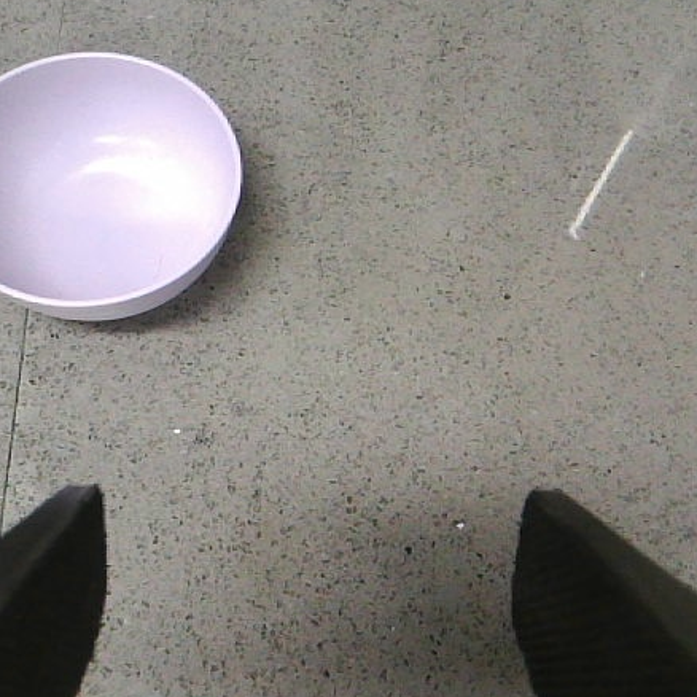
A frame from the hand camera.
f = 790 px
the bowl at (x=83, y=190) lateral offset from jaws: Left 11 cm
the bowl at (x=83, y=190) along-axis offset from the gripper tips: 30 cm
